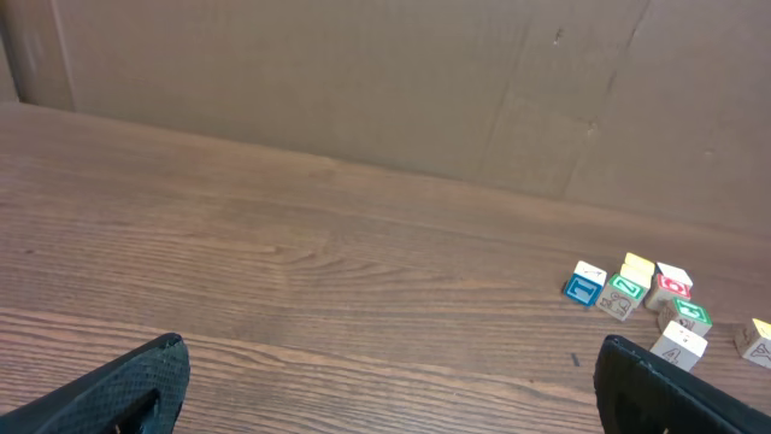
<question>Ignoring the half of the frame that the pale picture block at (681, 345) is missing from, which half remains to look at, right or left?</question>
<answer>right</answer>
<question>Going from the top of the image toward the bottom, which do you get to later: the pale picture block at (681, 345) or the pale yellow block at (633, 259)?</question>
<answer>the pale picture block</answer>
